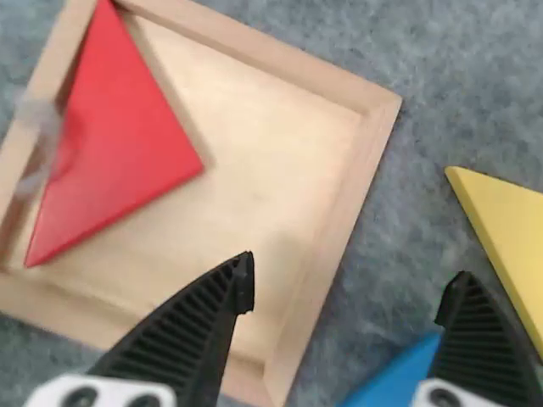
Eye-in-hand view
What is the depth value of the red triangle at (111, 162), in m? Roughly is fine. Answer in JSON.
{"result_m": 0.13}
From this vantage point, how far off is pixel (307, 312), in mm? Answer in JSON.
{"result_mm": 138}
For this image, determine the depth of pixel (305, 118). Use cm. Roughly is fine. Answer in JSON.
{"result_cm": 14}
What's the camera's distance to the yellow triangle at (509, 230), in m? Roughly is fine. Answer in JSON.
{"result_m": 0.14}
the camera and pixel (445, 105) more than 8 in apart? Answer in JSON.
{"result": false}
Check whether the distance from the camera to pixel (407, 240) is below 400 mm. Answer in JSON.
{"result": true}
